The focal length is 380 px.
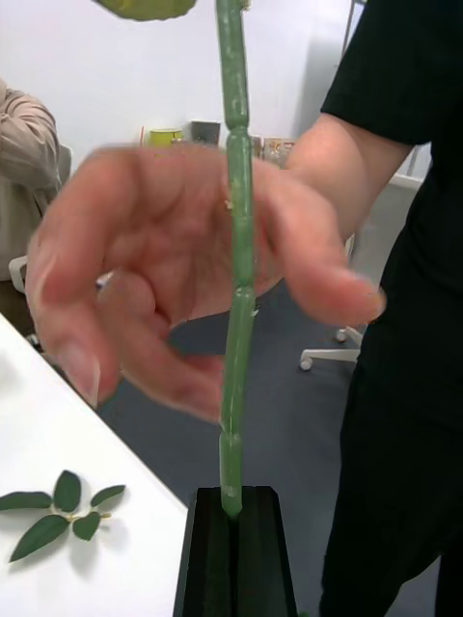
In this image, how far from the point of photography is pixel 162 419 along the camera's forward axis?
1.52 metres

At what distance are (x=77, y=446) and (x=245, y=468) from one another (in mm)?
966

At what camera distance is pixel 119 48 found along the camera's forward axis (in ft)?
6.77

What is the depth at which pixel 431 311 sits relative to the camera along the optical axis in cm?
39.6

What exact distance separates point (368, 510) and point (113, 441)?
374 mm

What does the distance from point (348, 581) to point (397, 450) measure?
30.5 cm

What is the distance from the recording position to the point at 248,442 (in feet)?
4.75

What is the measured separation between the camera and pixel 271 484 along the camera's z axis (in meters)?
1.30

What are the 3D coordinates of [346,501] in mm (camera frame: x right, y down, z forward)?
(183, 292, 572)

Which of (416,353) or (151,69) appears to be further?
(151,69)

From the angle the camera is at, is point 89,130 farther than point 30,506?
Yes

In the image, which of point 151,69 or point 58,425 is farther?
point 151,69

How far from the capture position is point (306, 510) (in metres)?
1.22

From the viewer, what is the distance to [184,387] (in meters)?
0.16

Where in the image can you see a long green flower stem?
(237,289)

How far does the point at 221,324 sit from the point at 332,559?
5.261 ft

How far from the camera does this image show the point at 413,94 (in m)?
0.29

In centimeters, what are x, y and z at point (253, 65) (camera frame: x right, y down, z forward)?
(18.2, -167.8, 257.2)
